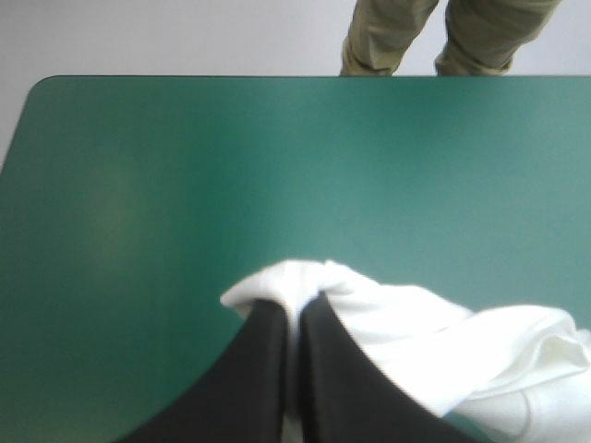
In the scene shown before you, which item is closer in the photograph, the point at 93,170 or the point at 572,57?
the point at 93,170

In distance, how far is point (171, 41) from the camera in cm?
174.9

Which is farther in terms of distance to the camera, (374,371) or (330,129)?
(330,129)

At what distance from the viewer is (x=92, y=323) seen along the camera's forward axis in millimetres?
419

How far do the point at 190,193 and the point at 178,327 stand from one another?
5.60 inches

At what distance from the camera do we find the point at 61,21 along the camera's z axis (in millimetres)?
1781

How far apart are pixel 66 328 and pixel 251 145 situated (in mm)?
260

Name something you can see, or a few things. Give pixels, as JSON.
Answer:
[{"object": "T-shirt", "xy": [406, 333]}]

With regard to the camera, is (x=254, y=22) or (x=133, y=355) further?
(x=254, y=22)

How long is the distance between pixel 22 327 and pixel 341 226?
312 millimetres

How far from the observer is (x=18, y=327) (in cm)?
41.6

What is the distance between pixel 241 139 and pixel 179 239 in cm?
13.7

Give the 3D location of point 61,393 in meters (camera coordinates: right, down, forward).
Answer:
(-0.194, 0.164, 0.389)

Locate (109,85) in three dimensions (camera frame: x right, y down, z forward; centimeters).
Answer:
(-22.1, -13.8, 55.8)

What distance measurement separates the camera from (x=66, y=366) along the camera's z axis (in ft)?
1.31

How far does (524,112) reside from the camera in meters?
0.55

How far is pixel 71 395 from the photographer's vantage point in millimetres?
388

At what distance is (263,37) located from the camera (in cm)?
176.0
